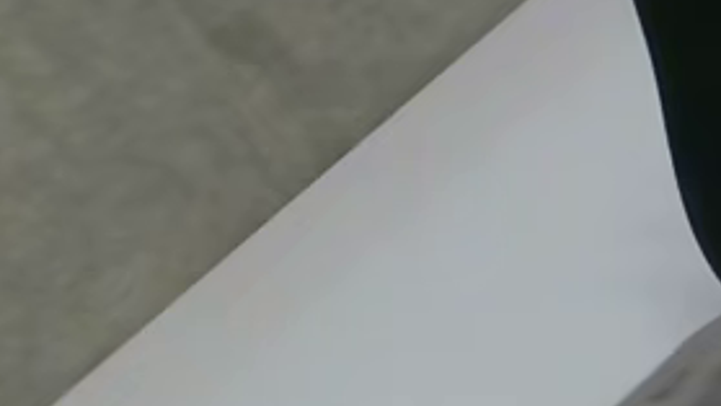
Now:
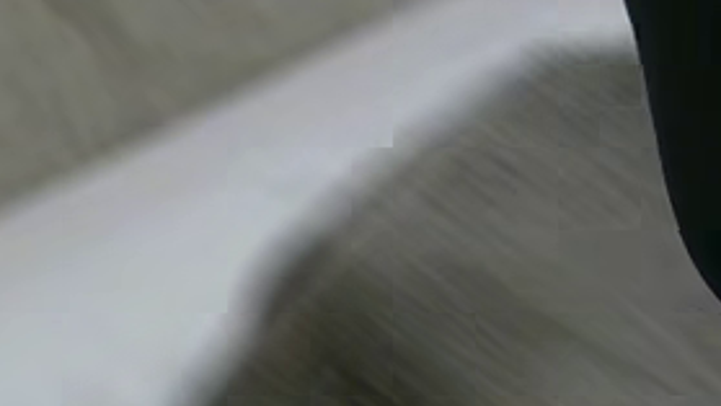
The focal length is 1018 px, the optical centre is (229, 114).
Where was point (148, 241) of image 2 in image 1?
[402, 252]
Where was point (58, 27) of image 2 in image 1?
[231, 68]
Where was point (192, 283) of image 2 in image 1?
[477, 280]
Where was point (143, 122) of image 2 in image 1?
[332, 141]
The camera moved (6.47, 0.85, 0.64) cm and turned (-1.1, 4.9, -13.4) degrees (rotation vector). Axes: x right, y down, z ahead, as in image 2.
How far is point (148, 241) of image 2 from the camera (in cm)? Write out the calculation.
In image 1: (402, 252)
Lens distortion: small
With the camera's turn undone = (402, 252) rotated by (1.1, -4.9, 13.4) degrees = (280, 257)
Parallax in x = 280 - 148 = 132 px
Pixels from centre = 280 - 229 = 51 px
Depth = (focal length * move right - pixels from centre * move ahead) / parallax = (1018 * 6.47 - 51 * 0.64) / 132 = (6586.46 - 32.64) / 132 = 6553.82 / 132 = 49.7 cm
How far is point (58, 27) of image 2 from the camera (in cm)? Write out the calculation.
In image 1: (231, 68)
Lens distortion: small
With the camera's turn undone = (231, 68) rotated by (1.1, -4.9, 13.4) degrees = (157, 40)
Parallax in x = 157 - 58 = 99 px
Pixels from centre = 157 - 229 = -72 px
Depth = (focal length * move right - pixels from centre * move ahead) / parallax = (1018 * 6.47 - (-72) * 0.64) / 99 = (6586.46 - (-46.08)) / 99 = 6632.54 / 99 = 67.0 cm
